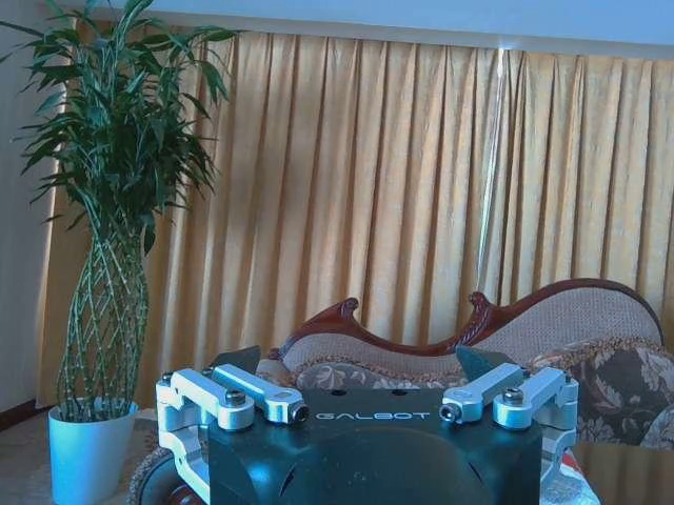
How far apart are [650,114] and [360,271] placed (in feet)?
6.183

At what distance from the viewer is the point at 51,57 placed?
6.443 feet

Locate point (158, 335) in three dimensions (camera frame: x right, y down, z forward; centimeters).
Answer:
(-104.4, 44.9, 240.1)

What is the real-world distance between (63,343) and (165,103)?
5.076 feet

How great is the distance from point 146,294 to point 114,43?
1.050m

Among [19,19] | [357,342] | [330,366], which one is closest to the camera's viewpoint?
[330,366]

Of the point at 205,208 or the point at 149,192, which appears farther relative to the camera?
the point at 205,208

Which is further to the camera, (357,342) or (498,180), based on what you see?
(498,180)

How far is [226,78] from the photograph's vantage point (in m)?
2.409

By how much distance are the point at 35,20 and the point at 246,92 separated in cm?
111.6

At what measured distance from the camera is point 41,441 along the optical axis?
2.093m

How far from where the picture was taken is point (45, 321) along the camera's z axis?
2399mm

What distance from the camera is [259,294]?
7.960 ft

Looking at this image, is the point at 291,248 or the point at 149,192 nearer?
the point at 149,192

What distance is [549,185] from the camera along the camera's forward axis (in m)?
2.369

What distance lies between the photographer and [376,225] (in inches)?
93.54

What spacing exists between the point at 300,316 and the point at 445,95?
1.522 m

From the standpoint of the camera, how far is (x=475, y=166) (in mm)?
2351

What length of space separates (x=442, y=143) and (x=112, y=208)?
172.9 centimetres

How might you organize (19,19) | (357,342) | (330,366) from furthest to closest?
(19,19) → (357,342) → (330,366)

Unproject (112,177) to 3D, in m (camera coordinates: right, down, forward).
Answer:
(-0.894, -0.319, 1.630)

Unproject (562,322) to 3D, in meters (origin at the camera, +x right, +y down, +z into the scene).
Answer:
(0.949, 0.274, 1.742)

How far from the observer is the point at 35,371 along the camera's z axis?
2392mm
